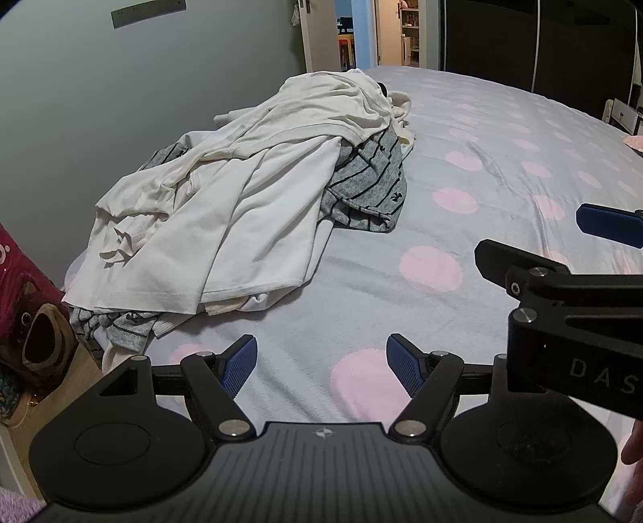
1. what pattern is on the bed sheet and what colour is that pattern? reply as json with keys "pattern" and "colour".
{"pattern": "polka dots", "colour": "pink"}
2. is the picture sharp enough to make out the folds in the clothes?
yes, the folds show up clearly.
3. Estimate the distance from the camera to the spot at <80, 279>. In cm, please. Return JSON.
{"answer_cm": 39.3}
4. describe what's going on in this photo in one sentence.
a black gripper with blue pads is held over a bed where some crumpled clothes are piled up, with a plain wall on the left and an open doorway in the background.
5. Looking at this photo, what's the depth of the crumpled white cotton shirt seen at <241, 225> (cm)? Return JSON.
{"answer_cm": 33.2}
